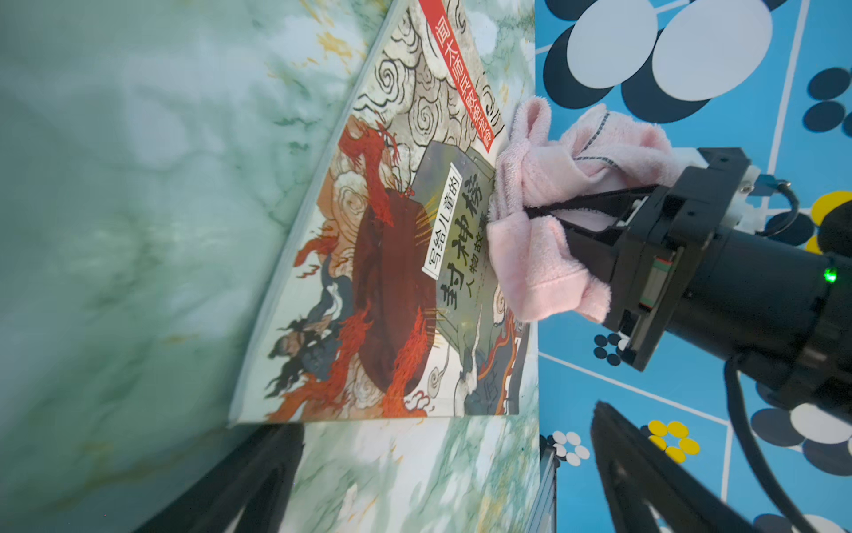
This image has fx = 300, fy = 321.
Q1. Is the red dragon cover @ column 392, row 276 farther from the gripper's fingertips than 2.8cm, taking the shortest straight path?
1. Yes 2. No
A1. 1. Yes

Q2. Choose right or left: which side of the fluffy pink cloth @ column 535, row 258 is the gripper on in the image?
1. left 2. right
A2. 1. left

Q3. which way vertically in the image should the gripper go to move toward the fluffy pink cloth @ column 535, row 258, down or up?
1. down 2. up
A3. 2. up

